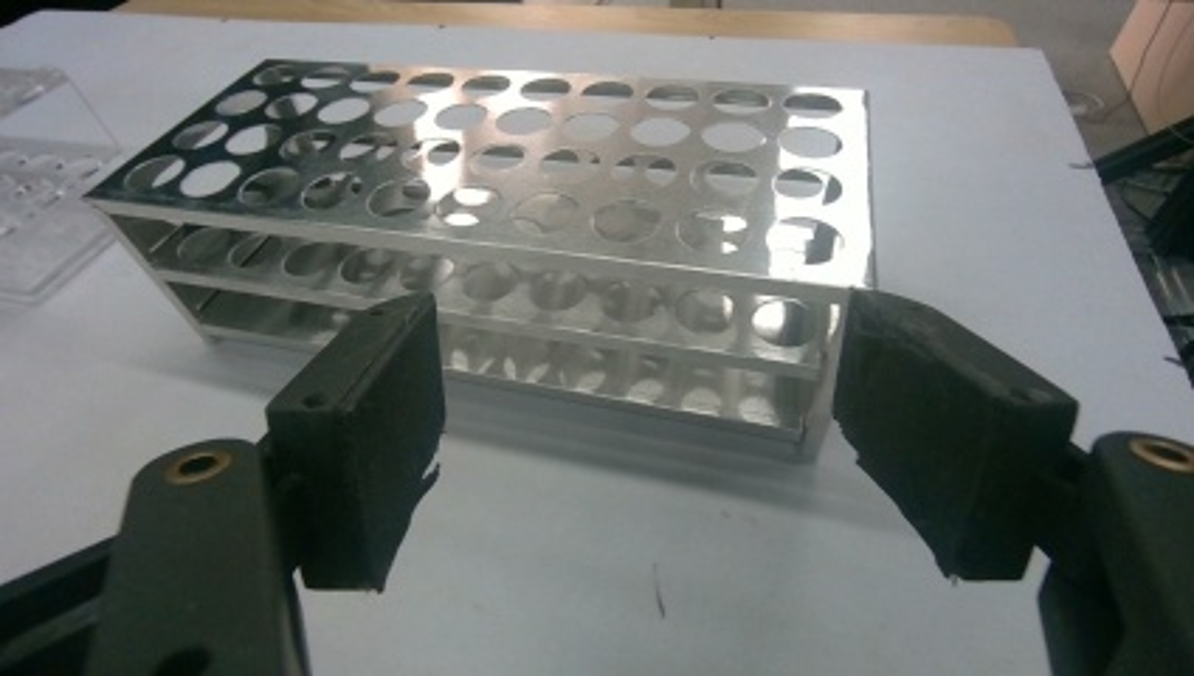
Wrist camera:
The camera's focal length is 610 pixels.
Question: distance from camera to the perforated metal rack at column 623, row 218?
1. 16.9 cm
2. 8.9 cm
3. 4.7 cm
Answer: 1. 16.9 cm

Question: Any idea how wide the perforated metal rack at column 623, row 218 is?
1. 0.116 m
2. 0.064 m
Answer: 1. 0.116 m

